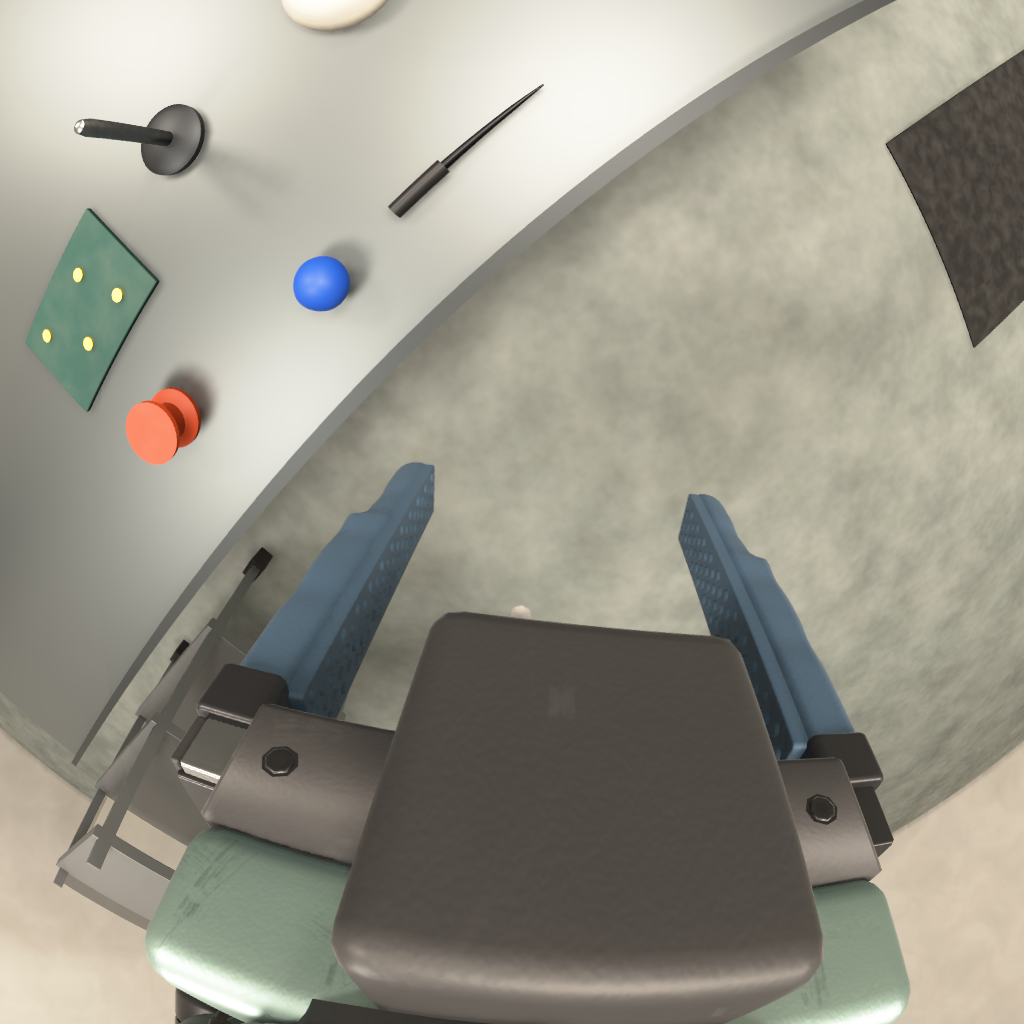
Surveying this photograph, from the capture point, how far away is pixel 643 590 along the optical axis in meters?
1.706

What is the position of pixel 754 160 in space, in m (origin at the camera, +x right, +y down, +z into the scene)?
(0.623, -0.903, 1.056)

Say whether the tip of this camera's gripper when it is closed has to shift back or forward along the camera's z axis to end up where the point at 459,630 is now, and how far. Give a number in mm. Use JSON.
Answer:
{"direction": "back", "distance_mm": 120}

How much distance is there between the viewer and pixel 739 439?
56.79 inches

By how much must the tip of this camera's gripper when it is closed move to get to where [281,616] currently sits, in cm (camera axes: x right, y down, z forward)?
(-5.9, 2.3, -7.5)

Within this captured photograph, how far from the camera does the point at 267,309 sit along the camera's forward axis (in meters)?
0.453

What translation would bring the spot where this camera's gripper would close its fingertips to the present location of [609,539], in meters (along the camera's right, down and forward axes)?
(0.284, 0.088, 1.440)

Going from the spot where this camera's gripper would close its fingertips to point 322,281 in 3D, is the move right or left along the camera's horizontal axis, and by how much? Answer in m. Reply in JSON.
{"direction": "left", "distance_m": 0.175}

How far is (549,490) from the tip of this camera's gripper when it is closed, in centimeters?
136.3

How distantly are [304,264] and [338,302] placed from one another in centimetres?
4.7

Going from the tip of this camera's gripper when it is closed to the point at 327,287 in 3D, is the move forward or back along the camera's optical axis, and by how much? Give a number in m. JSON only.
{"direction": "forward", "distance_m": 0.235}

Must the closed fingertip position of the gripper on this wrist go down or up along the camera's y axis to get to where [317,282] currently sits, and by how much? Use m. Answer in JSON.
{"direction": "up", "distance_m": 0.190}

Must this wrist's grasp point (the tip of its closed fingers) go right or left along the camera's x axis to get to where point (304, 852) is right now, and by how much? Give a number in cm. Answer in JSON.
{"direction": "left", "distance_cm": 3.7}

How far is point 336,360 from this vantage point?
48.2cm

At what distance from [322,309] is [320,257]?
0.154 feet

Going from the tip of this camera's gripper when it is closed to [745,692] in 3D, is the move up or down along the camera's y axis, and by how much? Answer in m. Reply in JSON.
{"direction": "down", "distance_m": 0.019}

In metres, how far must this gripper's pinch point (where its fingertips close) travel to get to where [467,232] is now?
0.359

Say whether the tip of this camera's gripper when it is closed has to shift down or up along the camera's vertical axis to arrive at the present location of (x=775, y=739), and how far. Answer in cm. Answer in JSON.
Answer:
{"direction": "down", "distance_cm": 4.4}

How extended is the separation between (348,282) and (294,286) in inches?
1.90

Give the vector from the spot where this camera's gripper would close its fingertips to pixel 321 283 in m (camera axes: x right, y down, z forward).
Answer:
(-0.176, -0.189, 0.231)
